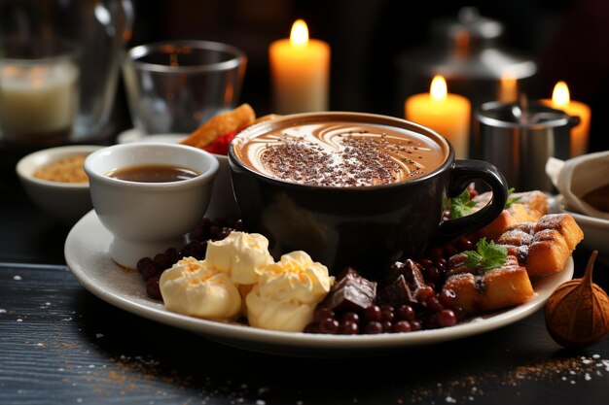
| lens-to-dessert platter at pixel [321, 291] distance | 0.708 m |
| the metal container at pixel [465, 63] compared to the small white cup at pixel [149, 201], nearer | the small white cup |
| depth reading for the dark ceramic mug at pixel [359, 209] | 0.728 m |
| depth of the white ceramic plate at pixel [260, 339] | 0.691 m |
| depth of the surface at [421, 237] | 0.756 m |
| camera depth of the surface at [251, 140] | 0.804 m |
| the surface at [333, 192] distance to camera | 0.722 m |
